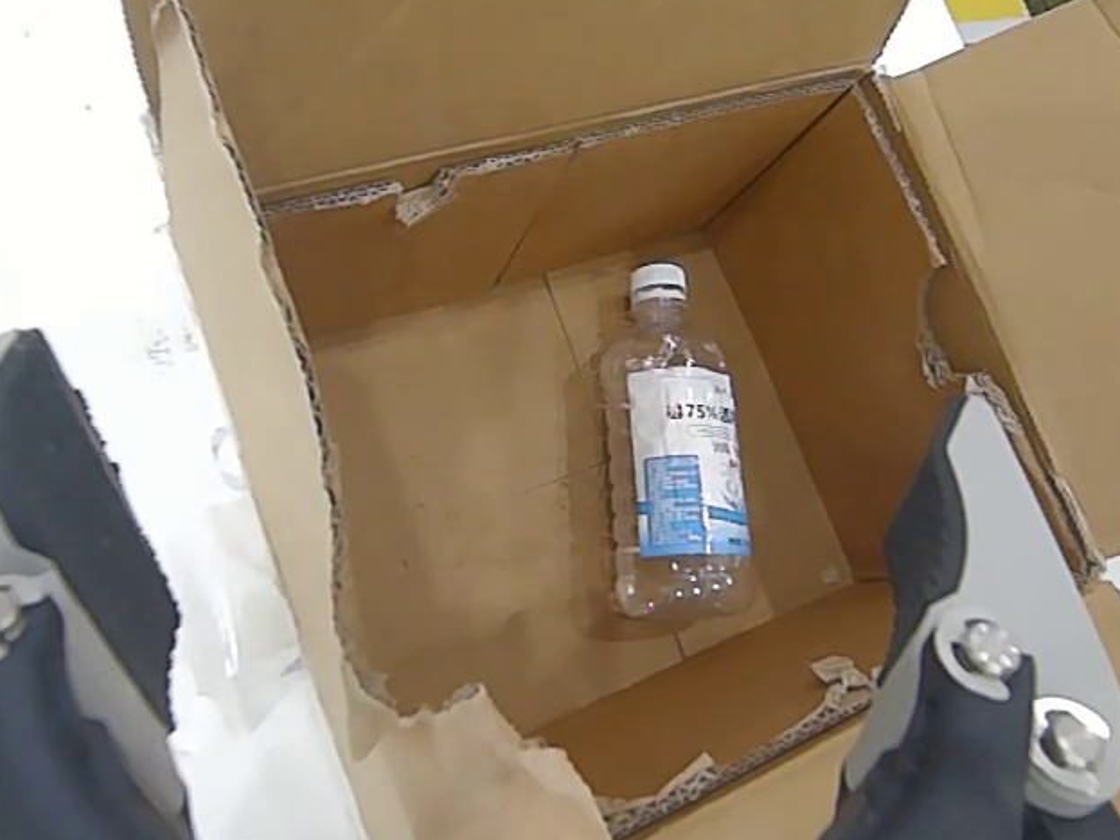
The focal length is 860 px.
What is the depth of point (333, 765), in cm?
39.6
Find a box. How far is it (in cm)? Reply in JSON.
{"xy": [462, 60], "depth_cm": 28.4}
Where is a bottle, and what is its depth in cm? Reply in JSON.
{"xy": [678, 495], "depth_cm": 38.8}
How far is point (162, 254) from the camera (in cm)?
44.0
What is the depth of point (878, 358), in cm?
41.9
